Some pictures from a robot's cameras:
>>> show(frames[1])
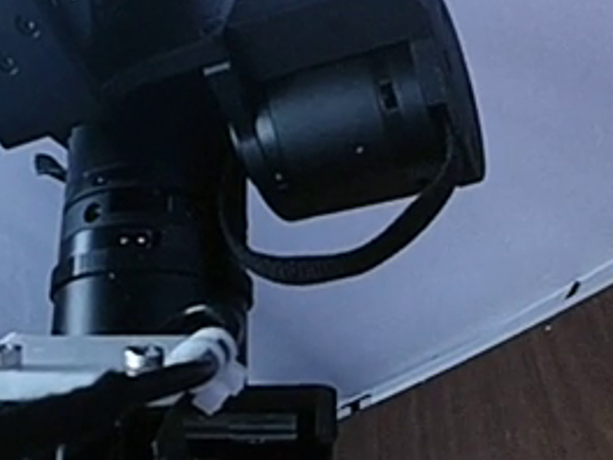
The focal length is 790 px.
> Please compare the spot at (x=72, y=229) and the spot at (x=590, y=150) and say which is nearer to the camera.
the spot at (x=72, y=229)
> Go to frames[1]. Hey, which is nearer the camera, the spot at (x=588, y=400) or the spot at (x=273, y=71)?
the spot at (x=273, y=71)
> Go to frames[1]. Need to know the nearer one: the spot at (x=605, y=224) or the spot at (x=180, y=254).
the spot at (x=180, y=254)
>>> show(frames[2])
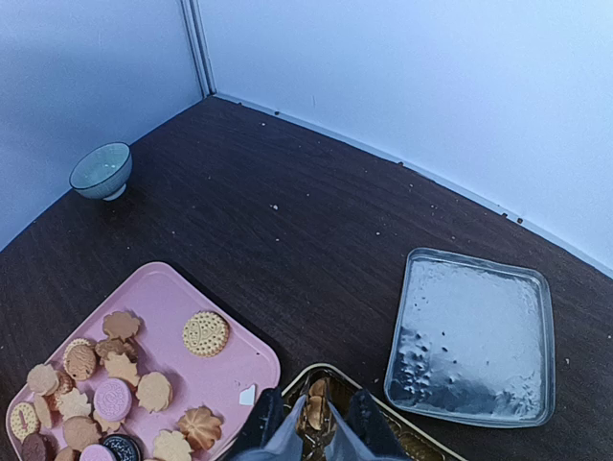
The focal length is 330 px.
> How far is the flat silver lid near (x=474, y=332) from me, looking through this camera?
29.9 centimetres
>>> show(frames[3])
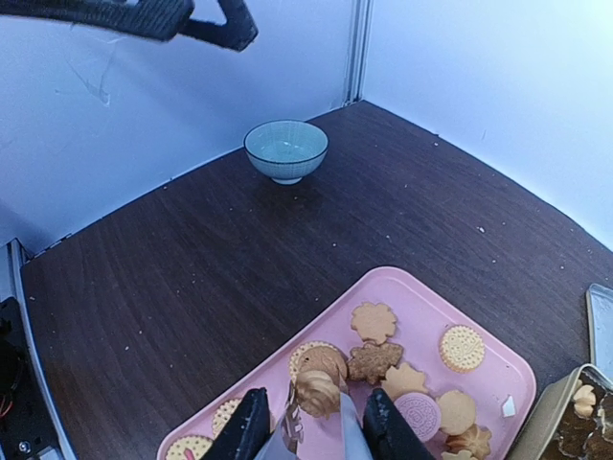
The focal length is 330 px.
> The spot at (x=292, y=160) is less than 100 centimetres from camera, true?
yes
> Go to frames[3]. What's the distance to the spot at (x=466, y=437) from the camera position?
21.2 centimetres
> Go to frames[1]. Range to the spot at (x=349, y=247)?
59.0 centimetres
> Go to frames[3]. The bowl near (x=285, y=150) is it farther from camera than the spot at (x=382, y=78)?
no
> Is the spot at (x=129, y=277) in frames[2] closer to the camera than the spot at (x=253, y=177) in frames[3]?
yes
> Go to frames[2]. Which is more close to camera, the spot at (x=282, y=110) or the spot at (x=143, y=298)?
the spot at (x=143, y=298)
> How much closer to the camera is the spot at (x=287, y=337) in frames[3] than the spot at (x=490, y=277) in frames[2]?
4.8 centimetres
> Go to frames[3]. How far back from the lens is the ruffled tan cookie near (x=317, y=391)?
20.8 centimetres
